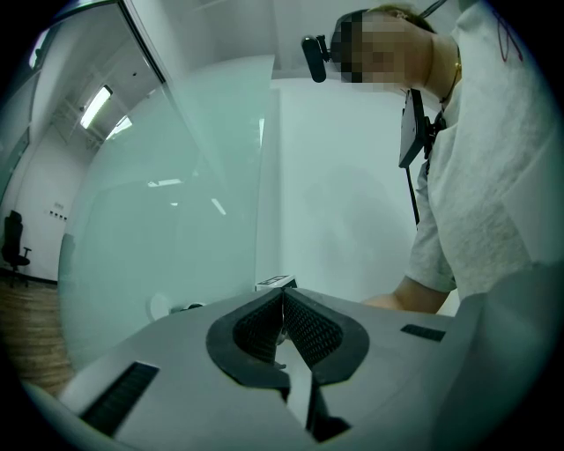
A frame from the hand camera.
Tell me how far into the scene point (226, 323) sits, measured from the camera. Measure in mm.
56
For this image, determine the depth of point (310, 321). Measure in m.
0.071
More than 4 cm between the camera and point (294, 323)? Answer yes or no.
yes
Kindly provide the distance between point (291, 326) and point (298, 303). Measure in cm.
2.8
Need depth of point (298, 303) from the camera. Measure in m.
0.083
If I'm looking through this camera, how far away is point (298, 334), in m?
0.081
